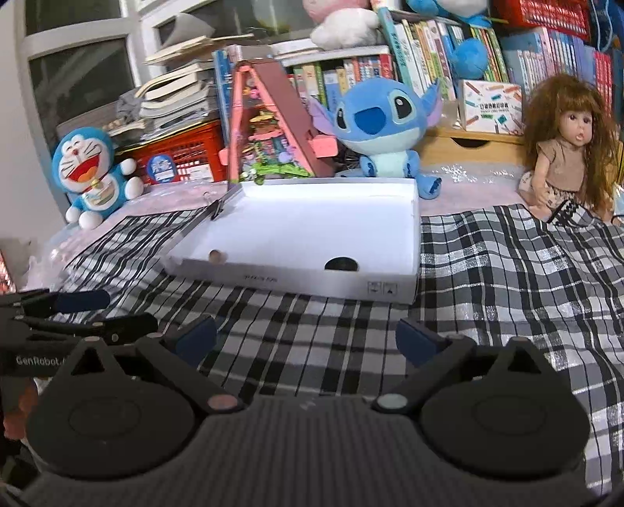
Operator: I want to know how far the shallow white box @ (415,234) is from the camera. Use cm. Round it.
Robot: 31 centimeters
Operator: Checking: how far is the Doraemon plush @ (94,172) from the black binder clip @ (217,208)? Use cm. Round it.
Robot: 39 centimeters
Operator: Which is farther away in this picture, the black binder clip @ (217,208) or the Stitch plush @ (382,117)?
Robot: the black binder clip
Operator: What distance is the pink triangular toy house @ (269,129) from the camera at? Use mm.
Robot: 449 millimeters
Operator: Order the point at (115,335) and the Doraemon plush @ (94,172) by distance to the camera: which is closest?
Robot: the point at (115,335)
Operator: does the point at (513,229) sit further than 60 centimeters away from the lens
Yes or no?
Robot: no
